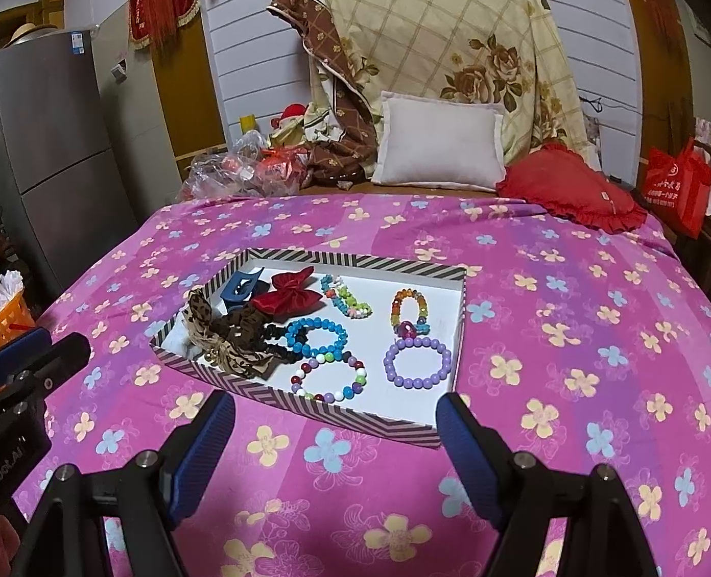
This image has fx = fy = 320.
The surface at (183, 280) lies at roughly 48.8 cm from the camera.
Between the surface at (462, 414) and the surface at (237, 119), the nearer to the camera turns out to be the surface at (462, 414).
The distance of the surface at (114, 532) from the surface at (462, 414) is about 30.2 cm.
